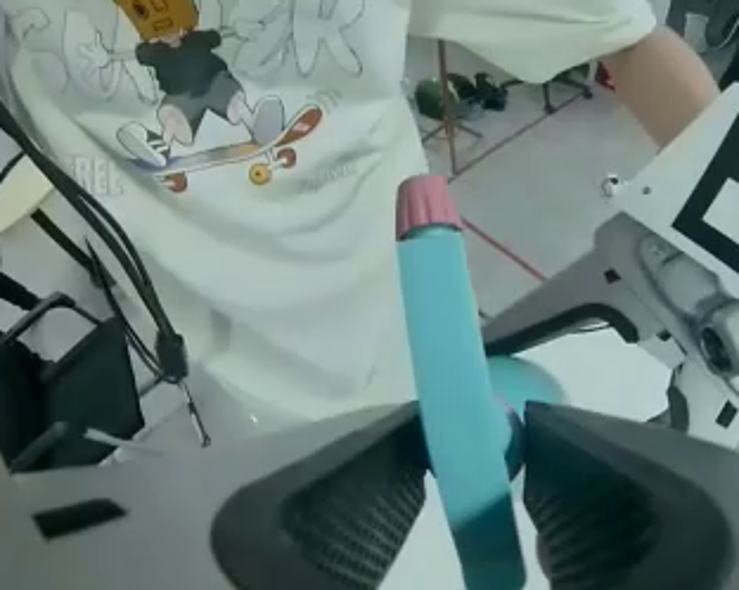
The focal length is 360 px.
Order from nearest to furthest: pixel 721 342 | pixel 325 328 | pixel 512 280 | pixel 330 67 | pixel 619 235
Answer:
pixel 721 342 → pixel 619 235 → pixel 330 67 → pixel 325 328 → pixel 512 280

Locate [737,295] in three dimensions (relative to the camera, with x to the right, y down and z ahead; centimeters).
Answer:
(11.8, 0.5, 7.8)

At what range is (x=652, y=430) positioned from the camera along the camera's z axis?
71mm

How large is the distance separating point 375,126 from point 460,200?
1609 mm

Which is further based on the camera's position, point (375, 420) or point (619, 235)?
point (619, 235)

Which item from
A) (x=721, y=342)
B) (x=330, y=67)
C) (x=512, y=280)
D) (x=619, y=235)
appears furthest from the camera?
(x=512, y=280)

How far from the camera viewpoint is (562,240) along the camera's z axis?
1.472 meters

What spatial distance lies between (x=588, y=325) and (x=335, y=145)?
201 millimetres

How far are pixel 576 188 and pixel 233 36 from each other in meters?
1.850

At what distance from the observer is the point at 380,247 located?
0.312 metres

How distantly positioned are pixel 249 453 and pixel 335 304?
23.4cm

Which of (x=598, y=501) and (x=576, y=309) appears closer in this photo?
(x=598, y=501)

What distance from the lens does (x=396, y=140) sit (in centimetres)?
27.5

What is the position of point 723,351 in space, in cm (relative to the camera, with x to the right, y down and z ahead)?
(12.2, 2.7, 8.8)

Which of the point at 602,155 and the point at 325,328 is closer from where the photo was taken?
the point at 325,328

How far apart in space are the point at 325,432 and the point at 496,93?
240.8cm

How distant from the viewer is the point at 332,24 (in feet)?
0.601

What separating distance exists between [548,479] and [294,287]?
233 mm

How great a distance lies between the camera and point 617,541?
0.062 m

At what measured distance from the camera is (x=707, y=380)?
0.105 metres

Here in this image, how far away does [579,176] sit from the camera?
5.268 ft

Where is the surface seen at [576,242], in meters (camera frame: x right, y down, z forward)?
(0.944, -0.223, 1.442)

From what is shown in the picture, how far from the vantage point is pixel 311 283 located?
295 millimetres
